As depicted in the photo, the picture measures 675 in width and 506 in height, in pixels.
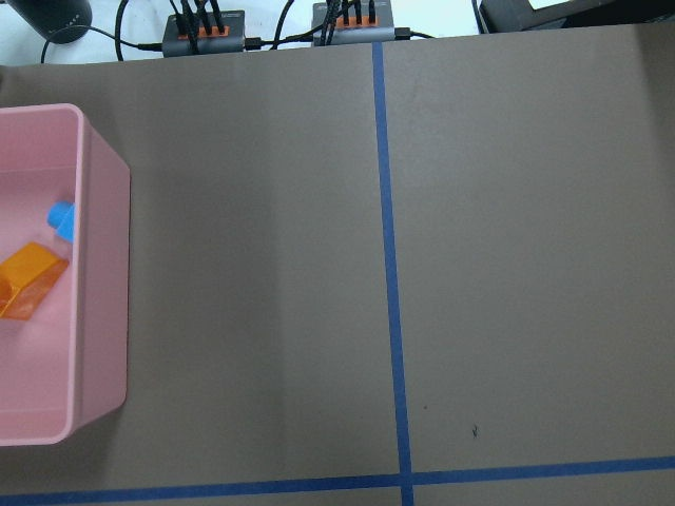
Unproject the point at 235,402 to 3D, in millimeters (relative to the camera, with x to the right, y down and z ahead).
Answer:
(-89, 130, 422)

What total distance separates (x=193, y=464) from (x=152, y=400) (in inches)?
2.57

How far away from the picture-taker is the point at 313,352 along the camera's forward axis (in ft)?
1.403

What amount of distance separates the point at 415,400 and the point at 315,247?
159 mm

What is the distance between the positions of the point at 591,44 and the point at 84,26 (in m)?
0.559

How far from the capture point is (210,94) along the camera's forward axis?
1.553ft

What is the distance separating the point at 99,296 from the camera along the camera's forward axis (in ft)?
1.237

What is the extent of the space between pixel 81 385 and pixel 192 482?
135 mm

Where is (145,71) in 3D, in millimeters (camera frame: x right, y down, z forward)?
(-191, -178, 480)

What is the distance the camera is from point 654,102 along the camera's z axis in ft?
1.513

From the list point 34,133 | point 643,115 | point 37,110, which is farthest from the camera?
point 643,115

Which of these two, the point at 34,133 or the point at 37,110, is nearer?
the point at 37,110

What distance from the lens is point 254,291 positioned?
43.8cm

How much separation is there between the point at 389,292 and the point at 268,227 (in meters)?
0.126

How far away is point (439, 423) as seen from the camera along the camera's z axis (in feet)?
1.362

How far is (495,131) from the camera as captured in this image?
46.0 centimetres

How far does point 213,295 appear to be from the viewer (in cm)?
43.9

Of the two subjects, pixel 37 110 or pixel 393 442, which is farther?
pixel 393 442

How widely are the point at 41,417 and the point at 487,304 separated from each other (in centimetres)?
38.7

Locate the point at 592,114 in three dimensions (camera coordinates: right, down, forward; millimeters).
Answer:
(240, -130, 461)

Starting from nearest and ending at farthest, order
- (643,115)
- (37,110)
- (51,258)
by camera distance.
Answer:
(37,110) → (51,258) → (643,115)

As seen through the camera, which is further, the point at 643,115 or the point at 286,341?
the point at 643,115

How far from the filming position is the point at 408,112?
0.465 m
